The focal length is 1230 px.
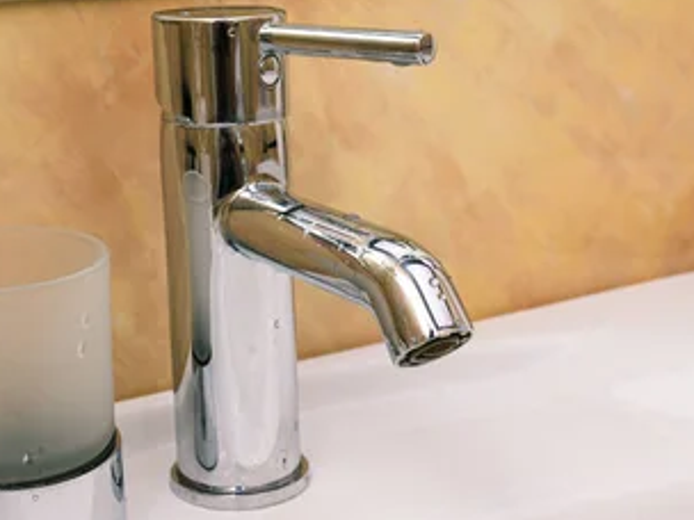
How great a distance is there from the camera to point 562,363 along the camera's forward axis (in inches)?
25.4

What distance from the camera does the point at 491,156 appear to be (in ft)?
2.13

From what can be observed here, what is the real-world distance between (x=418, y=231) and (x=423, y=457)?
13cm

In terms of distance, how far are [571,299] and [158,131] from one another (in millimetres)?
281

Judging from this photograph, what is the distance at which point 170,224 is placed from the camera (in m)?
0.49

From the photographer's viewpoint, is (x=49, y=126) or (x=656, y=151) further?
(x=656, y=151)

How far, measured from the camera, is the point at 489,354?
64 centimetres

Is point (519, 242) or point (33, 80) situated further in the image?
point (519, 242)

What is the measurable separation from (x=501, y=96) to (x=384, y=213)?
0.29 feet

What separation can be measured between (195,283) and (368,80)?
0.17 metres

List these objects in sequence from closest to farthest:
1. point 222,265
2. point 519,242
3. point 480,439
point 222,265, point 480,439, point 519,242

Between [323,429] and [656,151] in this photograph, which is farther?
[656,151]

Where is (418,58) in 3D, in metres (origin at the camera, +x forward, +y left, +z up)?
(0.42, -0.02, 0.07)

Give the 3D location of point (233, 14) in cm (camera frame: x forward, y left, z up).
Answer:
(46, 4, 9)

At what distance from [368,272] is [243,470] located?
14 centimetres

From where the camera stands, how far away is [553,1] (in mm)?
645

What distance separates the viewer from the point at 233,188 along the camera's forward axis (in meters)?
0.47

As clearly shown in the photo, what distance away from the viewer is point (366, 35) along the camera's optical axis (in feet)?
1.42

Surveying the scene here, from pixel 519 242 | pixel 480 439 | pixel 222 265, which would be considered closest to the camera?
pixel 222 265

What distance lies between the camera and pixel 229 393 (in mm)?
496

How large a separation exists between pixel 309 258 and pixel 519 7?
0.86ft

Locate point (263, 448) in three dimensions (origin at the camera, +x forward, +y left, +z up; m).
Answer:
(0.51, 0.03, -0.08)

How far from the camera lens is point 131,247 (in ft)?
1.84
